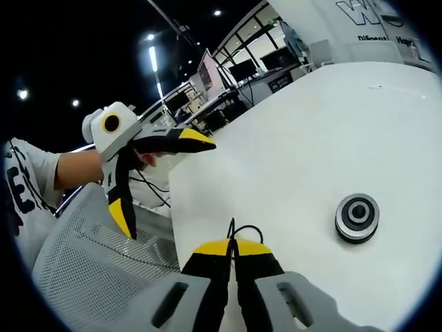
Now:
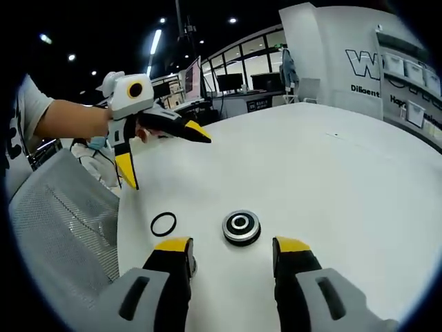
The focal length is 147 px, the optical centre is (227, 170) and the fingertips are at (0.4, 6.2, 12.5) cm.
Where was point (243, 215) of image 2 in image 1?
[361, 201]
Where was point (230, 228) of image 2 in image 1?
[347, 221]
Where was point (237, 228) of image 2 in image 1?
[355, 221]
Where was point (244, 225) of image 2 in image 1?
[364, 217]
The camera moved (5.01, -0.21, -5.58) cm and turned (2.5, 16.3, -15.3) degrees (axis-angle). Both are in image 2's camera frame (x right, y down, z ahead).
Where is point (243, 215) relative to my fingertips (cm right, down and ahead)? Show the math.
Match in image 1: (361, 201)
Lens distortion: too large to triangulate
Depth by eye ≈ 16.3 cm
Right of the camera ≈ 1.9 cm
Down from the camera ≈ 5.2 cm
Offset = (right, down, depth) − fingertips = (1.9, 5.2, 16.3) − (0.4, 6.2, 12.5) = (1.5, -1.0, 3.8) cm
Between the fingers? no
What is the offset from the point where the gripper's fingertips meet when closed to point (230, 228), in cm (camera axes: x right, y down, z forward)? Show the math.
Match in image 1: (347, 221)
Lens distortion: too large to triangulate
Depth by eye ≈ 15.2 cm
Right of the camera ≈ 0.4 cm
Down from the camera ≈ 6.4 cm
Offset = (right, down, depth) − fingertips = (0.4, 6.4, 15.2) − (0.4, 6.2, 12.5) = (0.0, 0.2, 2.7) cm
Between the fingers? no
